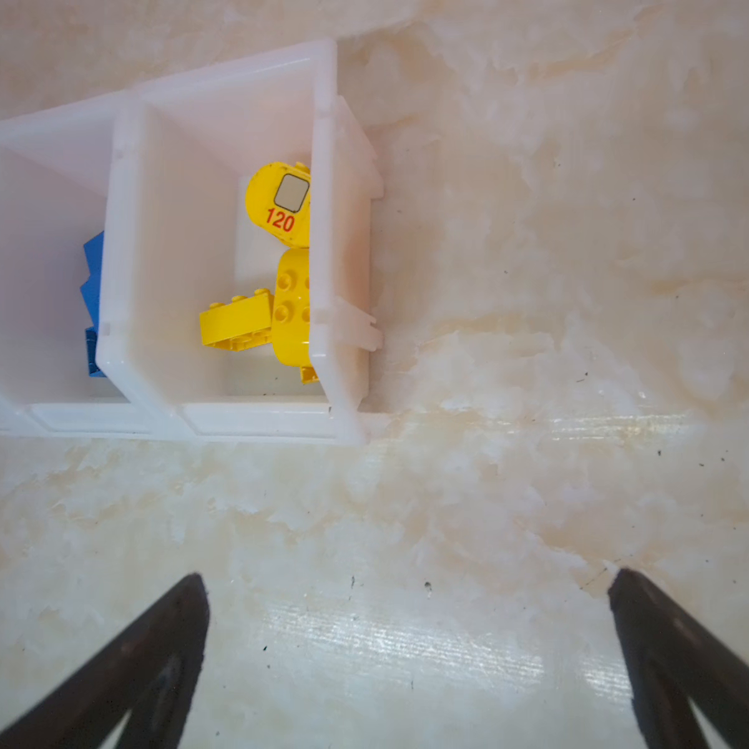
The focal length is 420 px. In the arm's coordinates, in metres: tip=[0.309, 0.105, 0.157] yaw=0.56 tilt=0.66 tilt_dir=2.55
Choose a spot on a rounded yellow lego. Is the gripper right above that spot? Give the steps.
Rounded yellow lego: at (276, 193)
Going straight down, the gripper lands at: (484, 488)
Offset right in the picture ≈ -0.111 m
Offset up in the picture ≈ 0.159 m
Picture right, in the arm's axes = (cos(yaw), sin(yaw)) = (cos(0.56), sin(0.56)) = (0.847, 0.531)
Picture up, in the arm's axes = (-sin(yaw), cos(yaw)) = (-0.531, 0.847)
Move = offset right × picture right + offset up × picture up = -0.111 × (0.847, 0.531) + 0.159 × (-0.531, 0.847) = (-0.178, 0.076) m
New position = tip + move = (0.309, 0.105) + (-0.178, 0.076) = (0.131, 0.181) m
Distance to move = √((-0.178)² + 0.076²) = 0.194 m
Lined up (within 0.02 m)? 0.194 ≥ 0.02, so no
